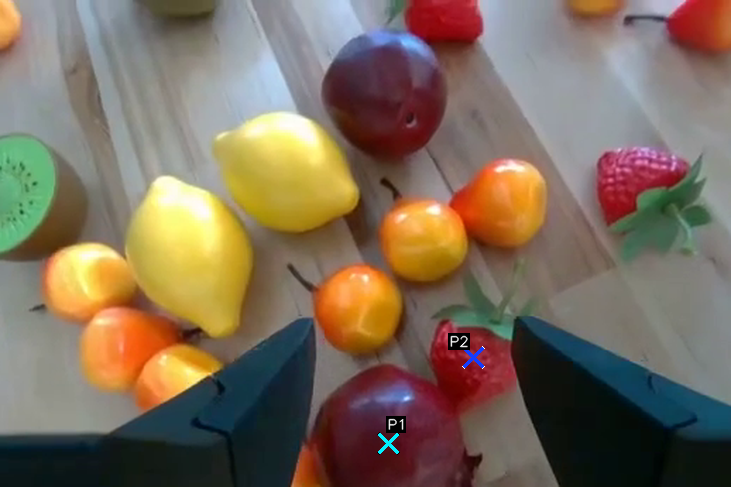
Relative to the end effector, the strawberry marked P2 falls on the right.
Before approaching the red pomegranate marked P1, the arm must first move 0.008 metres left and 0.039 metres down.
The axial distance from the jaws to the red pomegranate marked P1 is 0.005 metres.
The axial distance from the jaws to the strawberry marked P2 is 0.028 metres.
